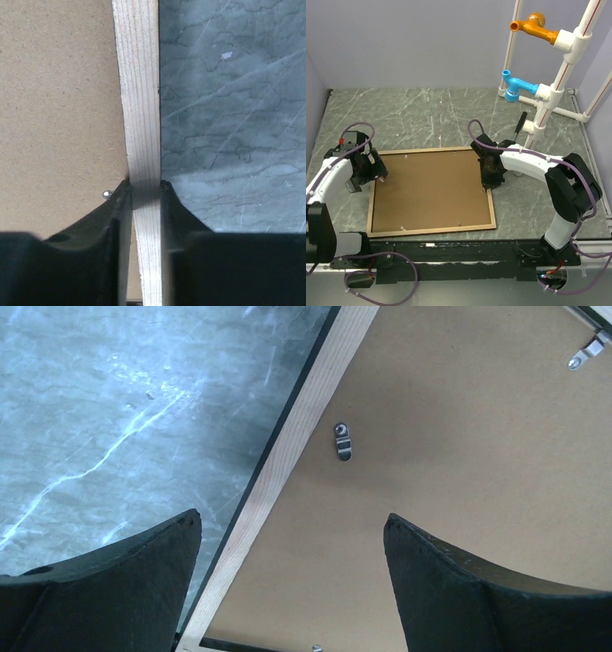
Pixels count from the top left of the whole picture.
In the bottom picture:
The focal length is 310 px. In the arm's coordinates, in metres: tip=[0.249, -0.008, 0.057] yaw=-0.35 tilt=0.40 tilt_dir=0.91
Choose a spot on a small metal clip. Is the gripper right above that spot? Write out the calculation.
Small metal clip: at (344, 440)
Spot straight below the gripper: (285, 471)
Gap right in the picture ≈ 0.035 m
Gap up in the picture ≈ 0.020 m
Picture right, in the arm's axes = (cos(yaw), sin(yaw)) = (cos(-0.35), sin(-0.35)) = (0.939, -0.343)
Picture up, in the arm's axes = (-sin(yaw), cos(yaw)) = (0.343, 0.939)
Move = gap right × picture right + gap up × picture up = 0.035 × (0.939, -0.343) + 0.020 × (0.343, 0.939) = (0.040, 0.007) m
New position = tip + move = (0.249, -0.008) + (0.040, 0.007) = (0.289, -0.001) m
Distance to move = √(0.040² + 0.007²) = 0.041 m
Lined up (within 0.02 m)? 0.041 ≥ 0.02, so no
